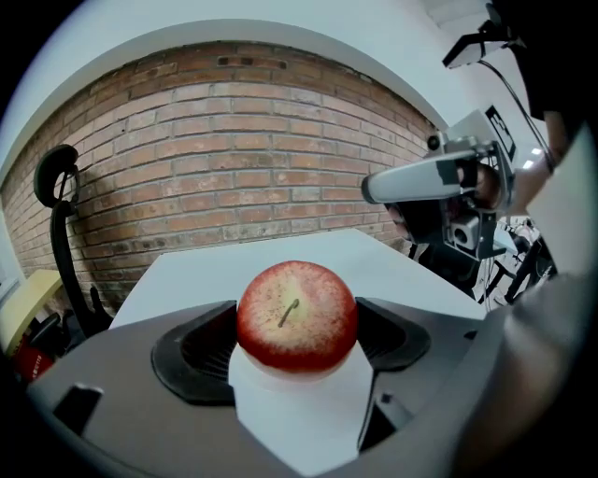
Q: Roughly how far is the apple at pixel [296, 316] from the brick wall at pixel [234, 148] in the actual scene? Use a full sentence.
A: A straight line from the apple at pixel [296, 316] to the brick wall at pixel [234, 148] would be 464mm long.
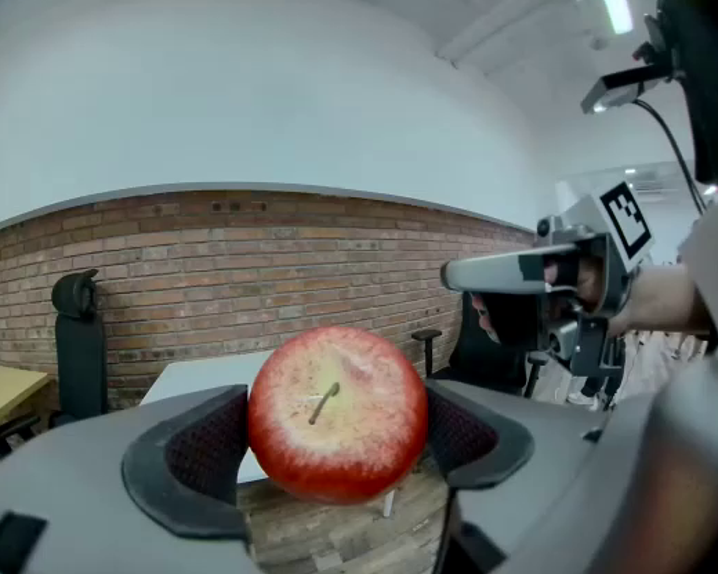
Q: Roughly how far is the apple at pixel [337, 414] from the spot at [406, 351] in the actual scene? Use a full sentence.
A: A straight line from the apple at pixel [337, 414] to the spot at [406, 351] would be 1259mm long.
